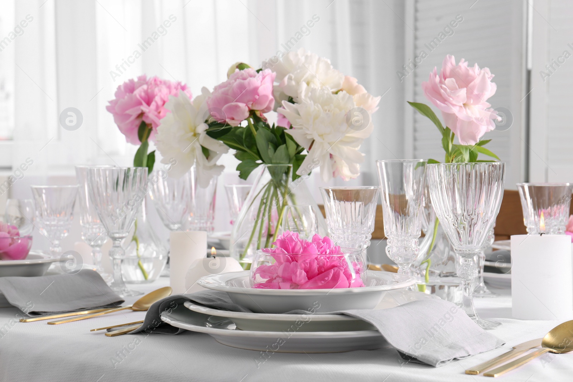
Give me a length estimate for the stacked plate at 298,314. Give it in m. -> Estimated 0.264 m.
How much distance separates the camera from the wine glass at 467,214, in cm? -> Estimated at 95.1 cm.
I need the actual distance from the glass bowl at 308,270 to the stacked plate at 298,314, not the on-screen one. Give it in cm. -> About 5.8 cm, straight-line.
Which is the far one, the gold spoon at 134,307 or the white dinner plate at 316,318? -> Probably the gold spoon.
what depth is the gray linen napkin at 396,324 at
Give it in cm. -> Roughly 80.6 cm.
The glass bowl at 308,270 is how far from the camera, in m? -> The glass bowl at 308,270 sits about 0.877 m away.
